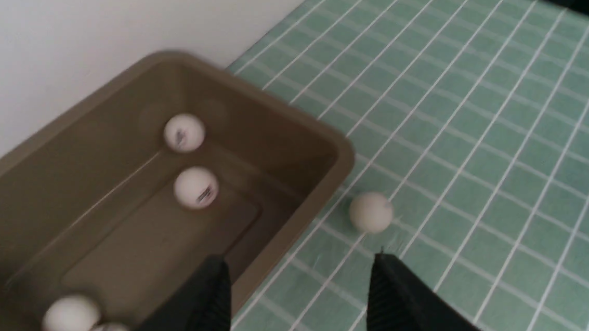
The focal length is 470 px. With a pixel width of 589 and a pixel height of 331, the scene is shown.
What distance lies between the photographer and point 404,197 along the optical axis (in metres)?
0.493

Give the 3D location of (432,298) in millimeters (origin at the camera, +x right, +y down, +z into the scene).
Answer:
(27, 26, 93)

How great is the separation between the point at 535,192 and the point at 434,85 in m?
0.181

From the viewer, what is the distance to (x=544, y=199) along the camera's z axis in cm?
50.3

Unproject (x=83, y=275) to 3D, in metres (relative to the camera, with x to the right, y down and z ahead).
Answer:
(-0.186, 0.097, 0.414)

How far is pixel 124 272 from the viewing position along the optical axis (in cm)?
41.8

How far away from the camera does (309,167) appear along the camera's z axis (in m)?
0.434

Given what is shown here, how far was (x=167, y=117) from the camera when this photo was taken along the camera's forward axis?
0.481 m

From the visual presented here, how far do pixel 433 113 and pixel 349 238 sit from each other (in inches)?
8.38

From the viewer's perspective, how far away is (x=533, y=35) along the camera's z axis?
68.5 centimetres

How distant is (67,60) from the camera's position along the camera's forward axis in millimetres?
378

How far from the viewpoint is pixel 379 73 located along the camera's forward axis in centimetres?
61.5

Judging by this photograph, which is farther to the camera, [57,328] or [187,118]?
[187,118]

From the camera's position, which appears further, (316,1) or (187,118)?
(316,1)

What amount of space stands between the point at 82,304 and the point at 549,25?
71.3cm

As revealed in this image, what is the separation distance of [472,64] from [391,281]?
604mm
